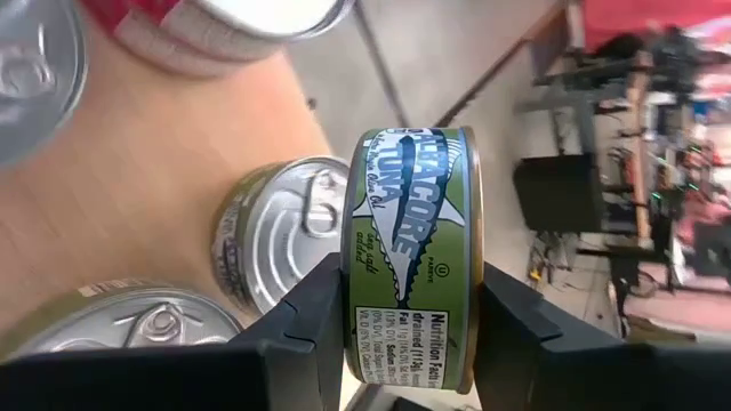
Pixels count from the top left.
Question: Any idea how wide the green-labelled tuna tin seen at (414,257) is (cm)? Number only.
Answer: 3.2

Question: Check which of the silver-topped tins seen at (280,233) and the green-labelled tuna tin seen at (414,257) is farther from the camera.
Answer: silver-topped tins

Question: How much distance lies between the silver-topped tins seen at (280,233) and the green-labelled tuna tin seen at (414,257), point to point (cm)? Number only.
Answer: 9.2

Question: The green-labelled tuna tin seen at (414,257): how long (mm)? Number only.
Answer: 65

